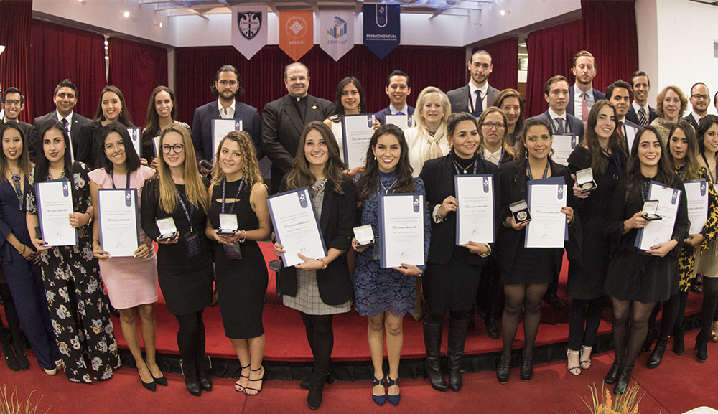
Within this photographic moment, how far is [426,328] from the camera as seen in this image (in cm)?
278

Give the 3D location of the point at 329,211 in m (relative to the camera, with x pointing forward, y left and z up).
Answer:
(2.46, 0.16, -0.02)

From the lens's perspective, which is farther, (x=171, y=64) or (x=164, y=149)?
(x=171, y=64)

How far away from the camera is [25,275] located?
2916mm

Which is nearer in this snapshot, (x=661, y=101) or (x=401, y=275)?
(x=401, y=275)

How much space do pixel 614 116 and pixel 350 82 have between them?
1763 millimetres

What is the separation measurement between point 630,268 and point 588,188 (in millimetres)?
581

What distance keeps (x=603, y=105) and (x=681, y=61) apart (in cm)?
458

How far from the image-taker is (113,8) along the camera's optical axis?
27.2ft

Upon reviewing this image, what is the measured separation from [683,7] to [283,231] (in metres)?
6.68

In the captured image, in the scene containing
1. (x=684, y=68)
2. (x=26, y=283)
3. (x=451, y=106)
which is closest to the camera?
(x=26, y=283)

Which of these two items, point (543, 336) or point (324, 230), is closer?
point (324, 230)

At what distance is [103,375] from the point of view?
2.93 m

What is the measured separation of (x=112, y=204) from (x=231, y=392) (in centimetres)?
133

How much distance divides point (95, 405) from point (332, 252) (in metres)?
1.71

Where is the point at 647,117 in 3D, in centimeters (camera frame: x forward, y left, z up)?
(435, -273, 85)

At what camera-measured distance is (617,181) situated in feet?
9.24

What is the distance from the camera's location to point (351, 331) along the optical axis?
131 inches

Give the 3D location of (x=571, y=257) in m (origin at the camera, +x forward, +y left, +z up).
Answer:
(2.84, -1.32, -0.32)

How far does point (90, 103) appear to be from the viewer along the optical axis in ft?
28.3

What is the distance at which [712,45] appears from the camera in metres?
6.36

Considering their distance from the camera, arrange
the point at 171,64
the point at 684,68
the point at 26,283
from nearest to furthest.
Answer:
the point at 26,283 → the point at 684,68 → the point at 171,64

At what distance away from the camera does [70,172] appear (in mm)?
2738
